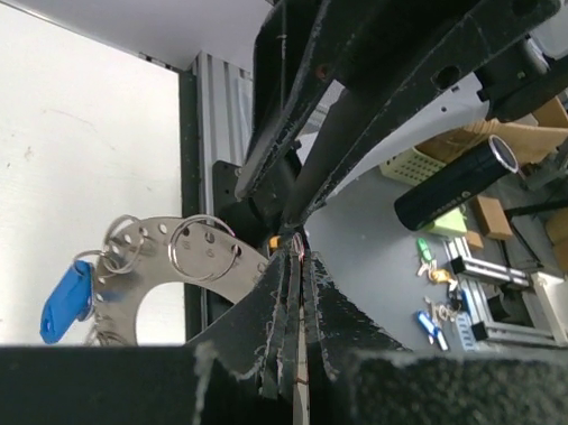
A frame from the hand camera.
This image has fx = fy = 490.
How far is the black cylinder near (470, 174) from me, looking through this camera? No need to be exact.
78 cm.

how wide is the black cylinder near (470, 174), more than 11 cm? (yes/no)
No.

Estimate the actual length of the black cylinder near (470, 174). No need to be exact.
22 cm.

